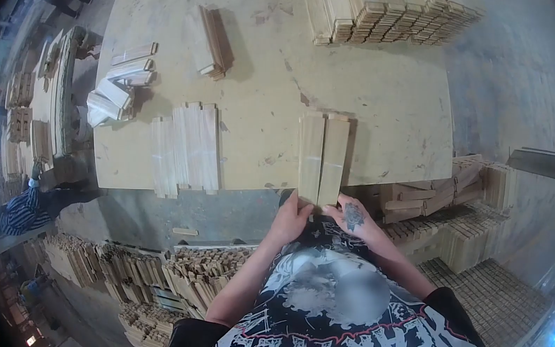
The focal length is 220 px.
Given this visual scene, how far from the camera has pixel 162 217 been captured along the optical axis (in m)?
1.599

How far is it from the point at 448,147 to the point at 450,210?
1.058m

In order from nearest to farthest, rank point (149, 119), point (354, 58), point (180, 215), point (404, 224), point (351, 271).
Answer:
point (351, 271)
point (354, 58)
point (149, 119)
point (404, 224)
point (180, 215)

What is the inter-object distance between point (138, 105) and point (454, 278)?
185.2cm

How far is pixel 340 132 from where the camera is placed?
0.478 m

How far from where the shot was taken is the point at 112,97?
48.7 centimetres

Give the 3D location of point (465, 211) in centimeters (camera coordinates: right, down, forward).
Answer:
(130.0, 29.1, 105.5)

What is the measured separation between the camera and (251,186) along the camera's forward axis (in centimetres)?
56.7

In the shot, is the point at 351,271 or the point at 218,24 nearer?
the point at 351,271

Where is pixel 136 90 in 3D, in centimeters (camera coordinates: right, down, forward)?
(-46.9, -26.2, 55.9)

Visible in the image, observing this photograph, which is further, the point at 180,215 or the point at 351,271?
the point at 180,215

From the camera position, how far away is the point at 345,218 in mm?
438

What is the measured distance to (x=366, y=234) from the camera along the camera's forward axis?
0.397m

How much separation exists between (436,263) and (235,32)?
1757 millimetres

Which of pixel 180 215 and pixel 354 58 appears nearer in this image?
pixel 354 58

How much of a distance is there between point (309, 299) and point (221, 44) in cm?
61.6

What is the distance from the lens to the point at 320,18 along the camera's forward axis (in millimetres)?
449

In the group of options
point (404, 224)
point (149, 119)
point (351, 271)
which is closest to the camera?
point (351, 271)

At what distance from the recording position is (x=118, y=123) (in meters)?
0.586

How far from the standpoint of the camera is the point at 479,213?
981 millimetres

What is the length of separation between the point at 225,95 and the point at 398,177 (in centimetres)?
51.5

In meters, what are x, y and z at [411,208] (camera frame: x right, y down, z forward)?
(0.733, 0.202, 1.009)

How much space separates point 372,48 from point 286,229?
0.509m
